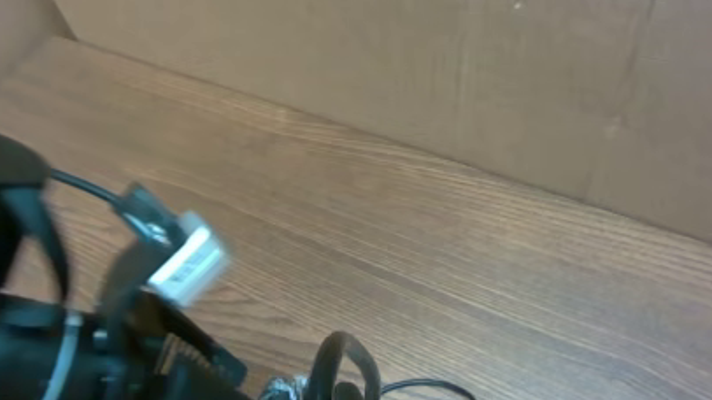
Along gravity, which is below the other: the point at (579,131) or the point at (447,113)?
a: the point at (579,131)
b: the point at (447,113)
b
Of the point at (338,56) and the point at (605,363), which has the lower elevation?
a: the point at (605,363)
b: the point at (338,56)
a
